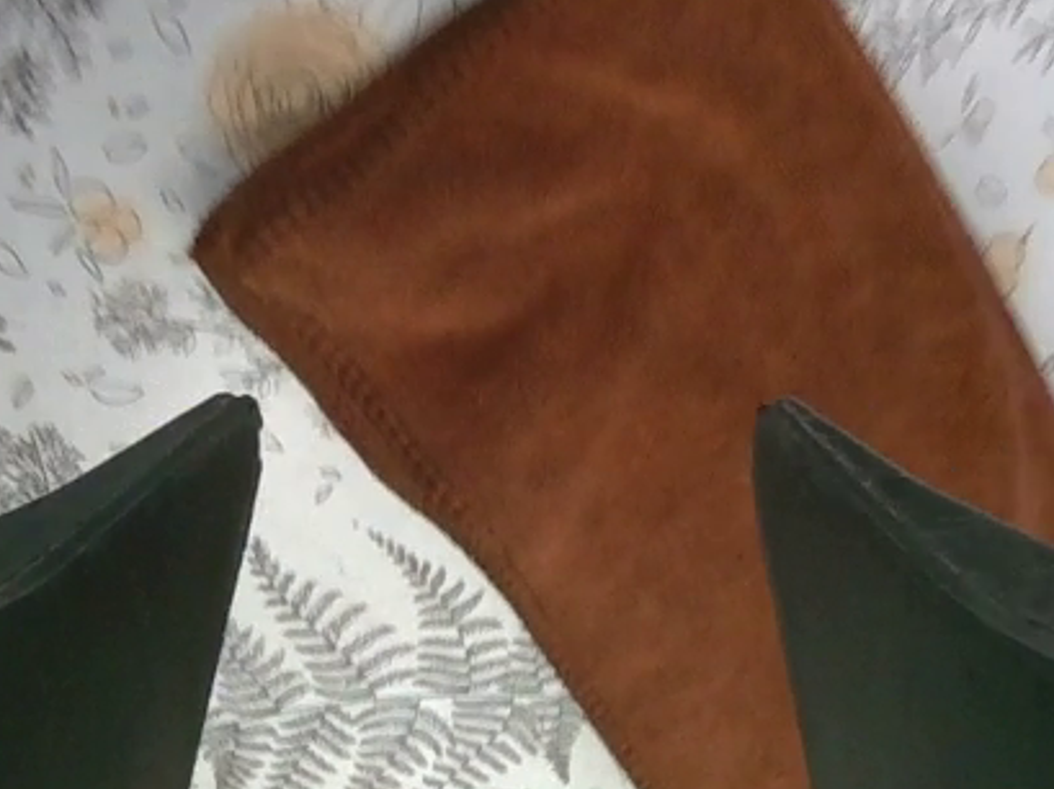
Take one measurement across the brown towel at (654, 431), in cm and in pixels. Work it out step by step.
Actual size ≈ 14.1 cm
Opposite edges: (487, 570), (941, 193)
Size in pixels = sqrt((941 - 487)^2 + (570 - 193)^2) = 590 px
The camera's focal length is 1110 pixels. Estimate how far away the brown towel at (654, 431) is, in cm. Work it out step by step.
Distance = focal length * actual size / size in pixels = 1110 * 14.1 / 590 = 26.5 cm
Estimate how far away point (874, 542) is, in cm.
10.0
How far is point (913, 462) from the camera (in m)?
0.289
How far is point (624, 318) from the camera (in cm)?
26.4
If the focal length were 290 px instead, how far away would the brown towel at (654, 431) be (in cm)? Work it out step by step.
Distance = focal length * actual size / size in pixels = 290 * 14.1 / 590 = 6.9 cm
